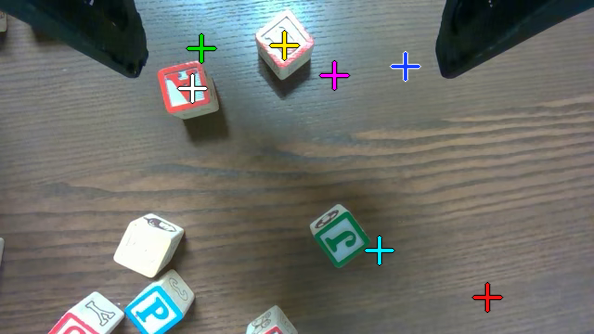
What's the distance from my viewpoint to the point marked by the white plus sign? 19.9cm
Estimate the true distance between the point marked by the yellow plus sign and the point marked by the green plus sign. 7.0cm
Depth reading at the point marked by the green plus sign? 22.8cm
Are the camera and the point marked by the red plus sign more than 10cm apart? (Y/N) Y
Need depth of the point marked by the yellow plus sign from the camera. 20.0cm
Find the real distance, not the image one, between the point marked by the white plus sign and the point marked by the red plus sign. 28.0cm
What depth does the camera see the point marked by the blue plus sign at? 23.5cm
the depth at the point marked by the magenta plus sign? 23.3cm
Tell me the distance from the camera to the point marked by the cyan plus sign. 23.9cm
